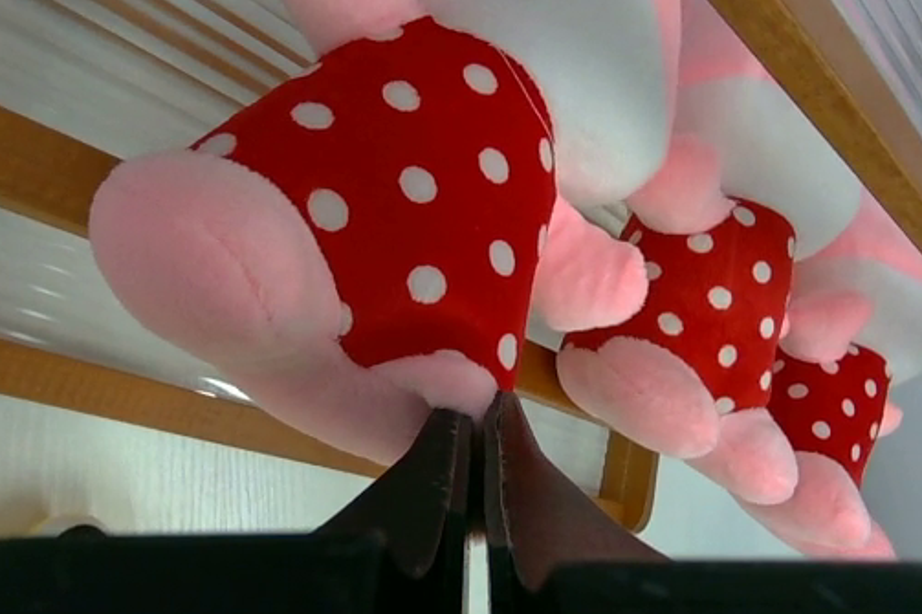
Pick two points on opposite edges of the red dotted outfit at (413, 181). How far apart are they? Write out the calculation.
Actual size ≈ 7.1 cm
Opposite edges: (323, 59), (523, 330)
Apparent size = √((523 − 323)² + (330 − 59)²) = 337 px
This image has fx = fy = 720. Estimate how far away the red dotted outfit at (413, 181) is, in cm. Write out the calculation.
Distance = focal length × actual size ÷ apparent size = 720 × 7.1 ÷ 337 = 15.2 cm
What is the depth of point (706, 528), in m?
0.639
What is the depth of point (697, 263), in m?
0.239
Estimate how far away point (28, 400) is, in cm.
27.6
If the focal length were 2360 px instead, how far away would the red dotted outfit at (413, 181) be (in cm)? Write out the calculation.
Distance = focal length × actual size ÷ apparent size = 2360 × 7.1 ÷ 337 = 49.7 cm
